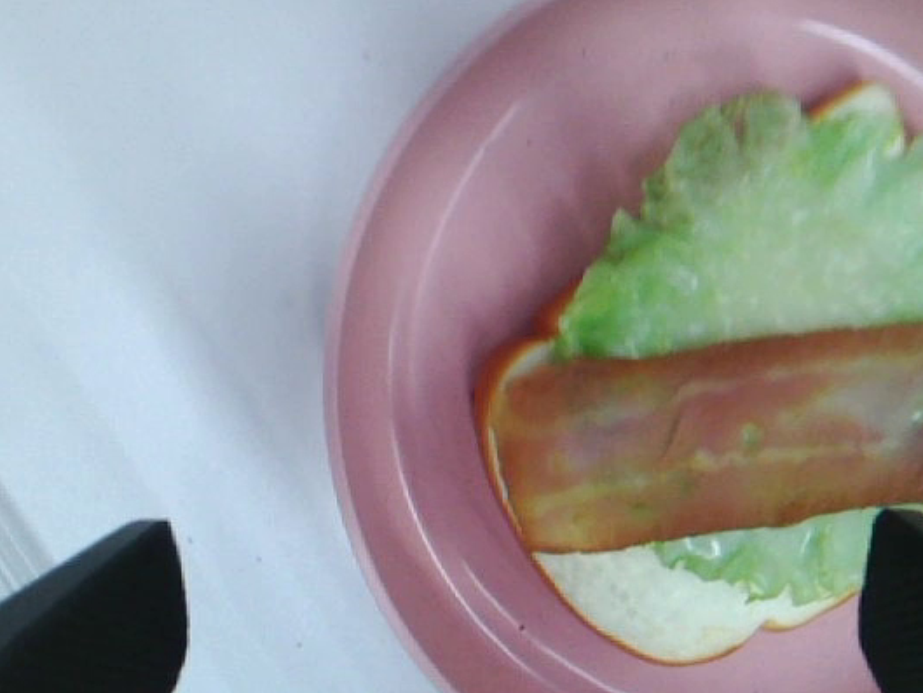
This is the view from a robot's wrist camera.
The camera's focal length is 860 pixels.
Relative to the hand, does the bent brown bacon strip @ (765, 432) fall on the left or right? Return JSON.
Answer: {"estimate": "right"}
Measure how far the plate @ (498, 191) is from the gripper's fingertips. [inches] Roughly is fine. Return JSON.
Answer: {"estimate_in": 5}
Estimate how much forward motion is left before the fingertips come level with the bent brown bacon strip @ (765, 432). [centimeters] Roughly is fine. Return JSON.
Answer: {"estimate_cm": 7}
